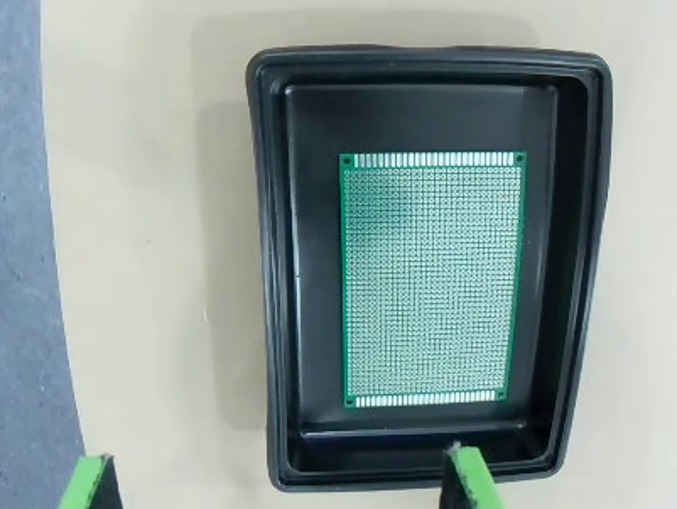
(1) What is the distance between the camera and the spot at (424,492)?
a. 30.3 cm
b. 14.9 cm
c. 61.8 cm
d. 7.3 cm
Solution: a
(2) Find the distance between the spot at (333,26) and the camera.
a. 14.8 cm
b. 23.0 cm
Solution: b
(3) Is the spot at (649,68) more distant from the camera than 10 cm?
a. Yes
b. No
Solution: a
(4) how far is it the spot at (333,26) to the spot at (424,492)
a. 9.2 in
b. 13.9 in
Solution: a
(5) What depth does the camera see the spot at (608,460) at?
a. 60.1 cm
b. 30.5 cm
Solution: b
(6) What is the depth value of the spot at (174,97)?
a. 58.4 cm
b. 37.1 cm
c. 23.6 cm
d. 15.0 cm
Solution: c
